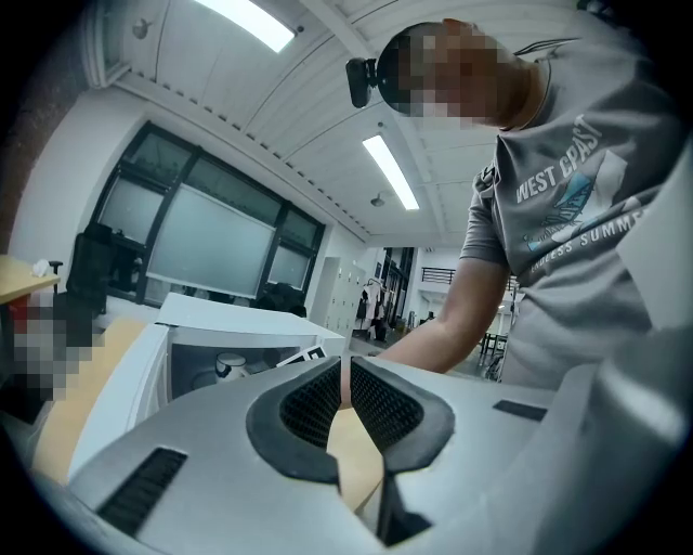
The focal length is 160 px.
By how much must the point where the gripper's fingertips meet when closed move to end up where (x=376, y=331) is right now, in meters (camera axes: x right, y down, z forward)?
(0.764, 1.452, 4.258)

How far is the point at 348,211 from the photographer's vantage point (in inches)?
133.45

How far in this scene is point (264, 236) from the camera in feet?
8.669

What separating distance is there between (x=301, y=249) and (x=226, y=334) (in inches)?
121.44

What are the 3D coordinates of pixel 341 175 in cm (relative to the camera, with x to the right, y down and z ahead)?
(-10.6, -159.2, 230.3)

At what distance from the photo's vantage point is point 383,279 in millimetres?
4777

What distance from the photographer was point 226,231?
213.6 centimetres

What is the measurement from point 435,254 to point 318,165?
165.92 inches

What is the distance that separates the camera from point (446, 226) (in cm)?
288.3

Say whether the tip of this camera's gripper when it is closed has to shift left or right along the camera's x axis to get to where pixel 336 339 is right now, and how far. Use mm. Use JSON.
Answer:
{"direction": "left", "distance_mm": 44}

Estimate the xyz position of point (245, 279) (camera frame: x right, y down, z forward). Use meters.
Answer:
(-1.722, 0.035, 2.462)

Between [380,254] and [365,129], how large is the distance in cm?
353.8

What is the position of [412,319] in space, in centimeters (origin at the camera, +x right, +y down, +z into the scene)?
(206.7, 137.6, 502.6)

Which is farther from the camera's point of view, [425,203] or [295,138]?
[425,203]

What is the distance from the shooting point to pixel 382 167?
5.089 ft

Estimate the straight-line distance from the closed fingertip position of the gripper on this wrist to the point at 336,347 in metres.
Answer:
0.385

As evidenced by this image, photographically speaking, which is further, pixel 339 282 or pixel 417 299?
pixel 417 299

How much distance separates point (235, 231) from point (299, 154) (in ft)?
5.031

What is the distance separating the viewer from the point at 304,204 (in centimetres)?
286.3

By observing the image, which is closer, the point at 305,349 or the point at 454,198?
the point at 305,349

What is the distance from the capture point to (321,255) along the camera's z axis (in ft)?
10.943

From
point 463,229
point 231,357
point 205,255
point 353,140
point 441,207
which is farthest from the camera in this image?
point 463,229

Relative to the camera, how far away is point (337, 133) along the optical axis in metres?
1.575

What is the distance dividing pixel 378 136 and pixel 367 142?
129 mm

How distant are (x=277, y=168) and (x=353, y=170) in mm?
1191

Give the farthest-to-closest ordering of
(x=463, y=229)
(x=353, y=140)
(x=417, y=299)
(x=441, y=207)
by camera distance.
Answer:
(x=417, y=299), (x=463, y=229), (x=441, y=207), (x=353, y=140)

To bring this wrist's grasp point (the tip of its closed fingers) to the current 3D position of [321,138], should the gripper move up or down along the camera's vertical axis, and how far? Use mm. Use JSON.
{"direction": "up", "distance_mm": 1795}
